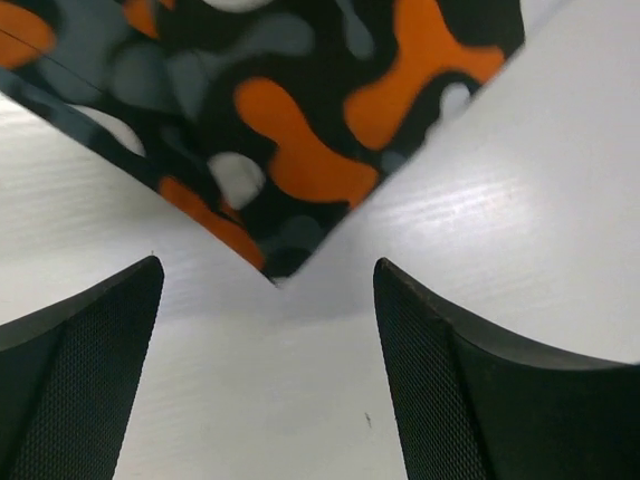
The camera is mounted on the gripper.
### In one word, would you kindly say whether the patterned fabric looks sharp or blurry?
Blurry

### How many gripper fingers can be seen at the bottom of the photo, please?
Two gripper fingers

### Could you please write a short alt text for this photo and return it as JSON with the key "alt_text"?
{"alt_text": "Patterned fabric in orange, black, grey and white lying on a pale surface, with two dark gripper fingers in the foreground"}

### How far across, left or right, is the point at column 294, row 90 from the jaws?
right by 0.008 m

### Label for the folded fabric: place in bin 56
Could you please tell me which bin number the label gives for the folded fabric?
Bin 56

